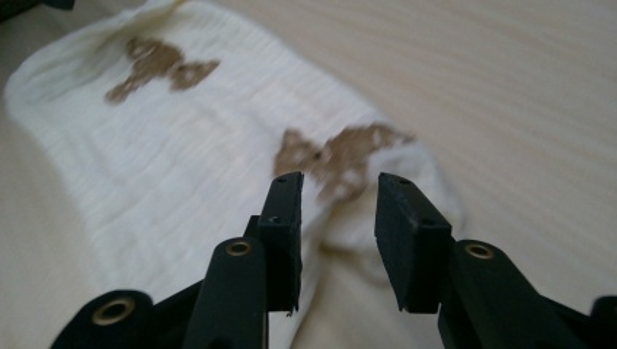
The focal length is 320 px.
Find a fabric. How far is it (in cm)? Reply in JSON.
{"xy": [172, 108], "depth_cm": 22.1}
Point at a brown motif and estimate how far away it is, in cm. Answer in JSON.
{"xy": [335, 163], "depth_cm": 17.7}
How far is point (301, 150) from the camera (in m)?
0.191
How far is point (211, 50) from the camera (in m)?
0.249
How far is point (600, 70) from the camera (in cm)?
20.3
